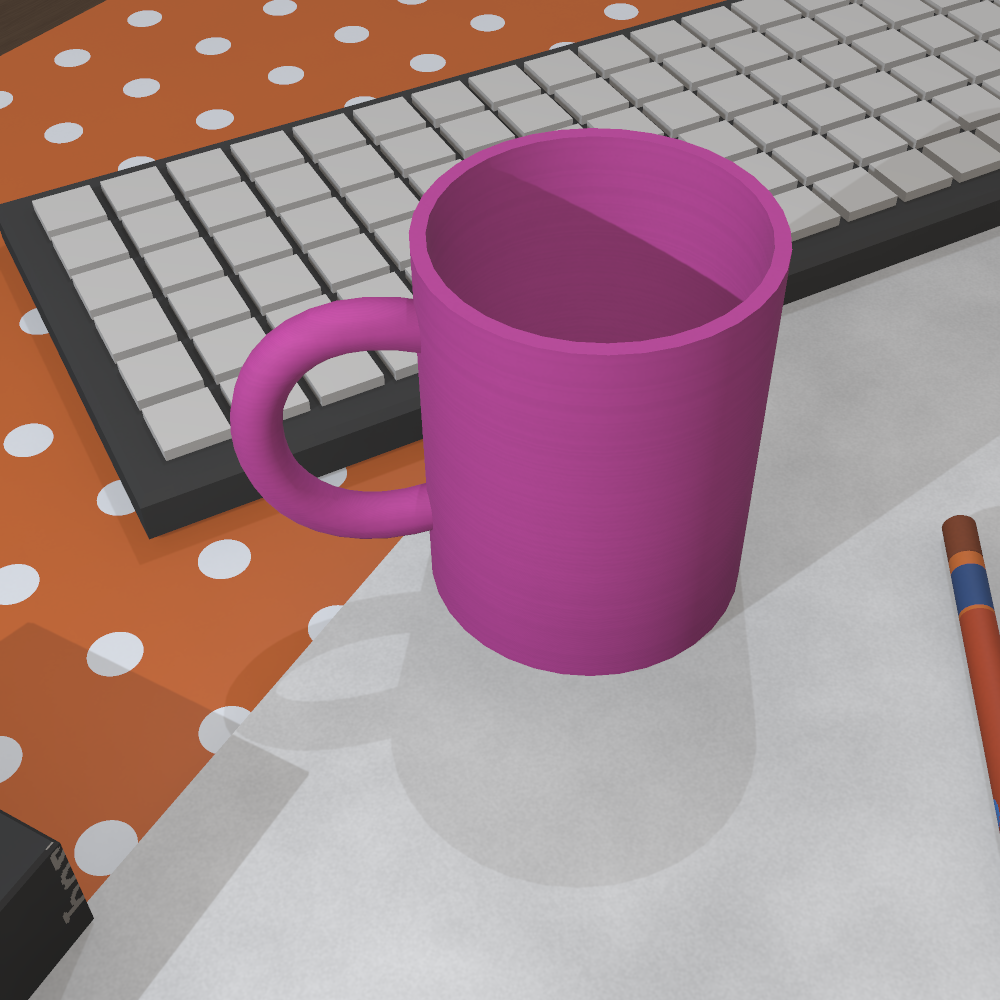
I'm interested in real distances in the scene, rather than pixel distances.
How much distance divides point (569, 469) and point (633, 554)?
0.026 metres

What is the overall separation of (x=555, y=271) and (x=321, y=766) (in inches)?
4.39

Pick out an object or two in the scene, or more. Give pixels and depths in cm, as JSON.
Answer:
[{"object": "mug", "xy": [553, 437], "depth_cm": 24.5}]

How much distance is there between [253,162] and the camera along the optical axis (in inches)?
15.69

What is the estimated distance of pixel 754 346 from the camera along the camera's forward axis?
0.245 m

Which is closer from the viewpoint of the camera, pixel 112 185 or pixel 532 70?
pixel 112 185

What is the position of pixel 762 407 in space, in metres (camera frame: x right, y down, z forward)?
(0.049, -0.017, 0.266)

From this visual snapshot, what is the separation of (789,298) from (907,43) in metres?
0.120

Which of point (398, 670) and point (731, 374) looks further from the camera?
point (398, 670)

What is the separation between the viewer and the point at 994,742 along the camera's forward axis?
0.272m

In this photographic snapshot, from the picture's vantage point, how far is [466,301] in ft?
0.946

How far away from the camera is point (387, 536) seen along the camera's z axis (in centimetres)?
29.4

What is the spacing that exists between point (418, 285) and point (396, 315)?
0.010 meters

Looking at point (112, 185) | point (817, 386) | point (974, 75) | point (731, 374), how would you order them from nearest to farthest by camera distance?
point (731, 374) < point (817, 386) < point (112, 185) < point (974, 75)

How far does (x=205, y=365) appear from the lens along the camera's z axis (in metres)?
0.343

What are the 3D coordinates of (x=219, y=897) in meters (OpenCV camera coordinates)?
(-0.051, 0.072, 0.259)

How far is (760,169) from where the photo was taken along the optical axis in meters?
0.393

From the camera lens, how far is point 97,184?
1.304 ft
